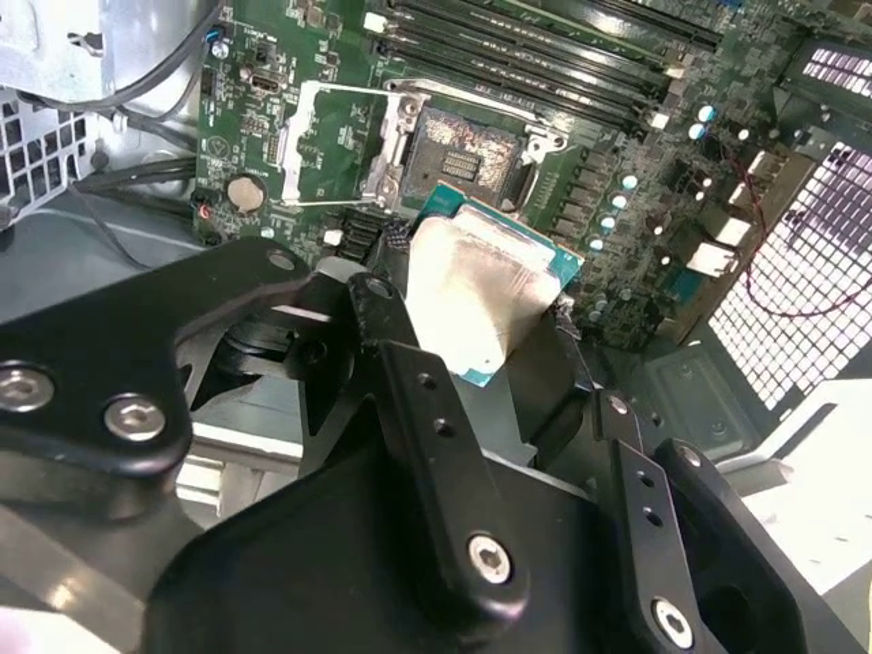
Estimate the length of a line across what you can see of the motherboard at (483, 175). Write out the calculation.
True span ≈ 31.9 cm
Edges: (198, 175), (777, 175)
Span in pixels = 777 - 198 = 579 px
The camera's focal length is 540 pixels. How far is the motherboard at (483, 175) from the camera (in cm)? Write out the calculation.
Depth = focal length * true span / span in pixels = 540 * 31.9 / 579 = 29.8 cm
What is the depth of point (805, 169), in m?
0.268
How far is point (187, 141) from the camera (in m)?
0.311
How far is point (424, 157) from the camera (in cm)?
29.6
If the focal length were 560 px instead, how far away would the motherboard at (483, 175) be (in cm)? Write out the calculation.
Depth = focal length * true span / span in pixels = 560 * 31.9 / 579 = 30.9 cm
